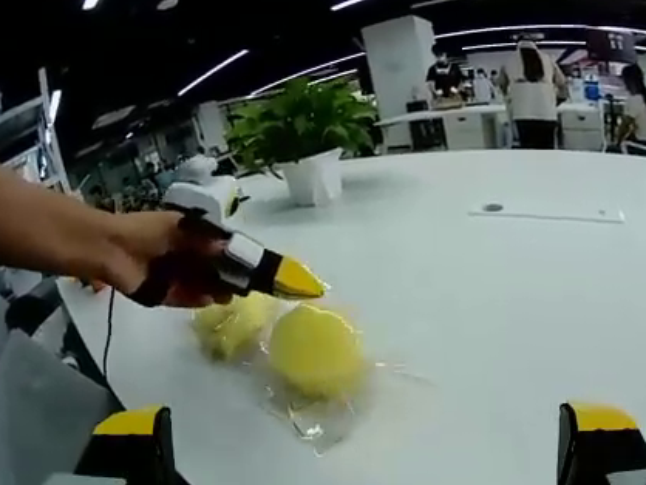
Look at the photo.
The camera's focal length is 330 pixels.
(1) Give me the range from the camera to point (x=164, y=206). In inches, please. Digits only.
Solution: 11.8
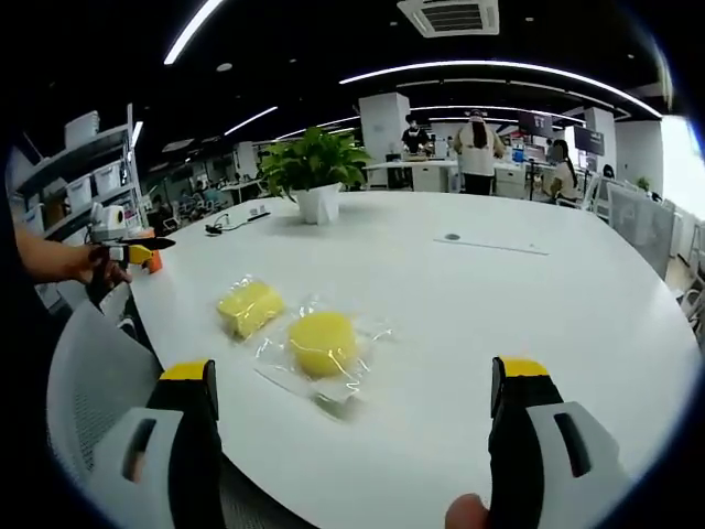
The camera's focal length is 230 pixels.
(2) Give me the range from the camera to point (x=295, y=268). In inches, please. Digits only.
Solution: 19.8
